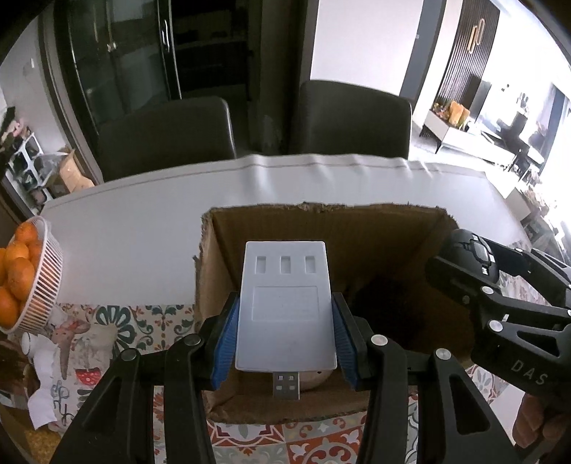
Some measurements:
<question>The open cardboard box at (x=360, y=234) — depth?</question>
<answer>Looks like 8.0 inches.</answer>
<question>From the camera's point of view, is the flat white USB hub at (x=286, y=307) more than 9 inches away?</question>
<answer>No</answer>
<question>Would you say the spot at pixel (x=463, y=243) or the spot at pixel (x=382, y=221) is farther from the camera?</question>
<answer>The spot at pixel (x=382, y=221) is more distant.</answer>
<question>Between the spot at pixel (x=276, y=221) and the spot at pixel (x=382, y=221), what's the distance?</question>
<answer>~3.8 inches</answer>
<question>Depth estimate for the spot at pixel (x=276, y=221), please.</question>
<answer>I'd estimate 7.0 inches.</answer>
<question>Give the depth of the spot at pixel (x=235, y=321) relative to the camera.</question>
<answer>Roughly 3.8 inches.</answer>
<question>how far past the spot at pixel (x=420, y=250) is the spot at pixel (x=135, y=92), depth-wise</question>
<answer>The gap is 27.0 inches.</answer>
